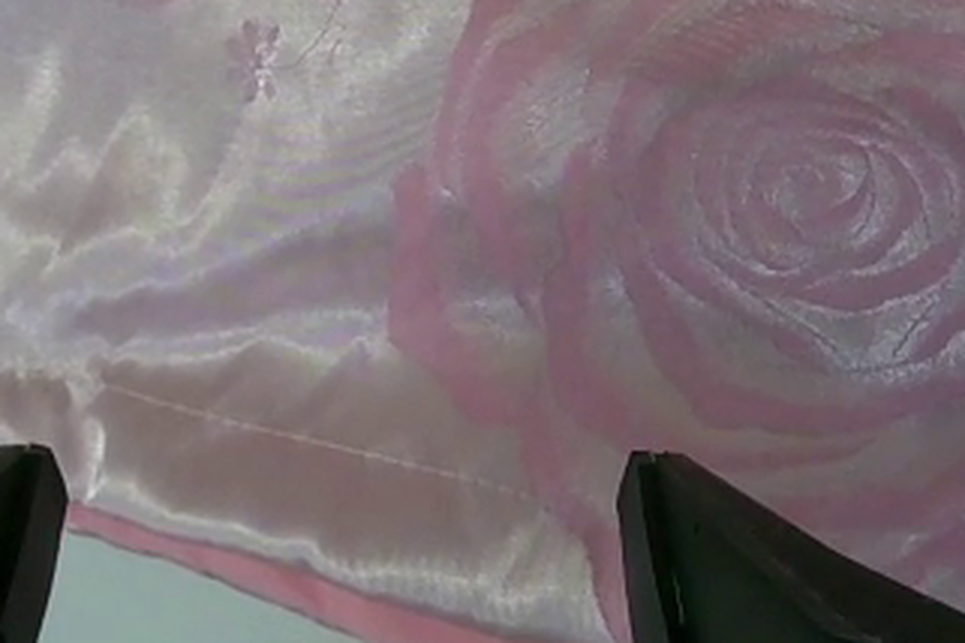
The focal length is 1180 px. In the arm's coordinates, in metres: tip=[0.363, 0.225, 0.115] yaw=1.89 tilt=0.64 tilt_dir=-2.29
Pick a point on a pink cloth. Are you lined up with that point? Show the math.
Pink cloth: pixel (299, 64)
Where the gripper would land if it went straight down: (521, 283)
Offset right in the image ≈ -0.044 m
Offset up in the image ≈ 0.041 m
Image right, in the arm's axes = (cos(yaw), sin(yaw)) = (cos(1.89), sin(1.89)) = (-0.314, 0.949)
Image up, in the arm's axes = (-sin(yaw), cos(yaw)) = (-0.949, -0.314)
Move = offset right · image right + offset up · image up = -0.044 · (-0.314, 0.949) + 0.041 · (-0.949, -0.314) = (-0.025, -0.055) m
New position = tip + move = (0.363, 0.225) + (-0.025, -0.055) = (0.338, 0.170) m
Length of the move = √((-0.025)² + (-0.055)²) = 0.060 m
Lined up (within 0.02 m)? 0.060 ≥ 0.02, so no
